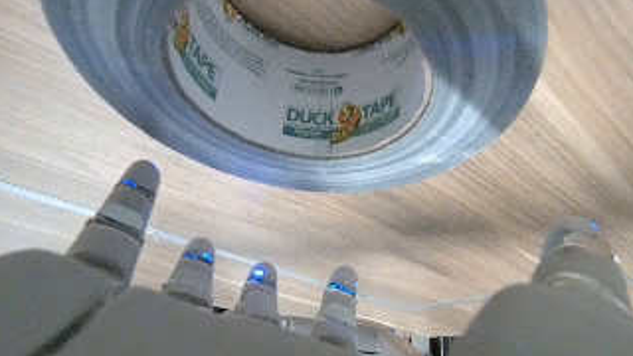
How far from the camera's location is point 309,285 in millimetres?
556

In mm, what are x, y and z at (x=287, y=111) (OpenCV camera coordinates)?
(-11, -24, 178)

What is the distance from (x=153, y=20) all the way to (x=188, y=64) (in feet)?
0.092

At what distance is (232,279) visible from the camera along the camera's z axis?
0.563 m

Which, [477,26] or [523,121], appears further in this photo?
[523,121]

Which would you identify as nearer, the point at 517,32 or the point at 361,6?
the point at 517,32

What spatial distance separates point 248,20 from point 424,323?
607 mm

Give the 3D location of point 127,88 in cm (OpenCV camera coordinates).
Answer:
(-6.0, -2.6, 14.9)

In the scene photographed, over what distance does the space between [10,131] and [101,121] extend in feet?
0.224

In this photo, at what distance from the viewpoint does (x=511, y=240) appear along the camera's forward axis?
356mm

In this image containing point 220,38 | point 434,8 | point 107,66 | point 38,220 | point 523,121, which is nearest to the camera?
point 434,8

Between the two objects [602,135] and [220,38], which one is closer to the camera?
[220,38]

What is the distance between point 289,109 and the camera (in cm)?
17.8

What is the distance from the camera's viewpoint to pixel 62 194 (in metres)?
0.371

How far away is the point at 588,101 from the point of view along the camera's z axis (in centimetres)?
20.2

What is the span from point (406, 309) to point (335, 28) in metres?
0.517

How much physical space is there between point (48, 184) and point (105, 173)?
2.51 inches

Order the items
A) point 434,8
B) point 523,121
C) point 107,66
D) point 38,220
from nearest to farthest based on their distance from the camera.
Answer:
point 434,8 < point 107,66 < point 523,121 < point 38,220

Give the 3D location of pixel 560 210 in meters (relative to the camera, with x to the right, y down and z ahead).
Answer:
(0.176, 0.022, 0.302)

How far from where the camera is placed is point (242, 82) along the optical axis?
0.568 ft

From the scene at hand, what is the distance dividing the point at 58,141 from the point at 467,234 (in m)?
0.303

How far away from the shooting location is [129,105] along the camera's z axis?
15.7 cm

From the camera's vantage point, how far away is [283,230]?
390 millimetres
